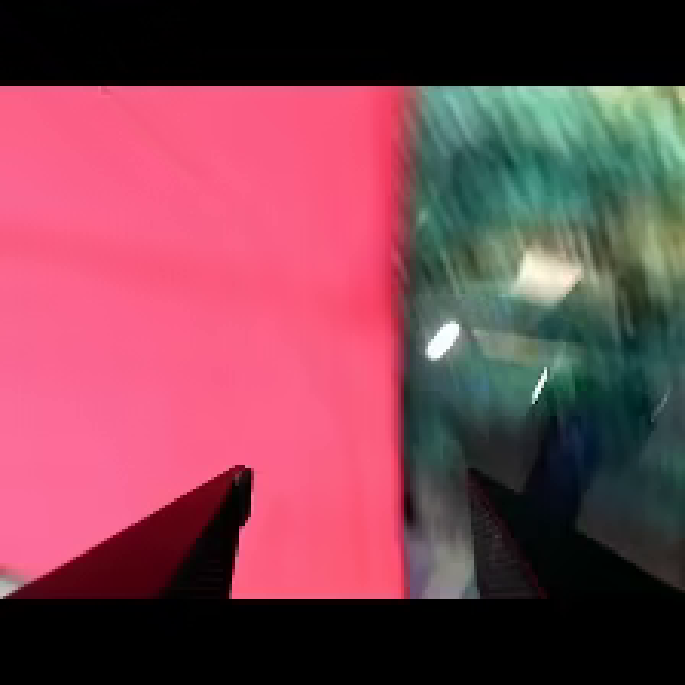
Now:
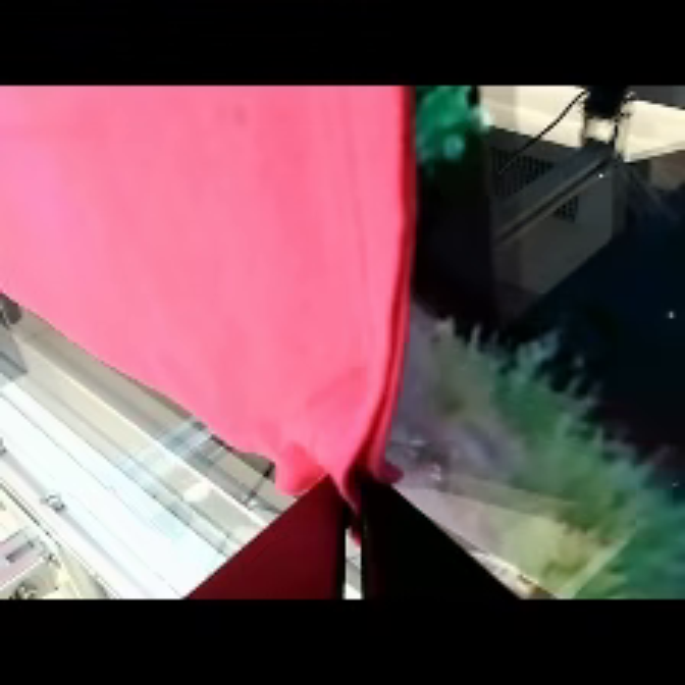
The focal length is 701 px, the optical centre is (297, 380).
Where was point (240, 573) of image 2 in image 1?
on the gripper
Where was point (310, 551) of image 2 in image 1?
on the gripper
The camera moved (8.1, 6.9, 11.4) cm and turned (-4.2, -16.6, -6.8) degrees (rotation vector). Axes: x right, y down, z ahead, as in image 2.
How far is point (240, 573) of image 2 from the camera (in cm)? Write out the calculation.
In image 1: it moves with the camera, so can't triangulate
Estimated depth ≈ 11.1 cm
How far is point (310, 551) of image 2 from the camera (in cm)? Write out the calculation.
In image 1: it moves with the camera, so can't triangulate
Estimated depth ≈ 11.8 cm
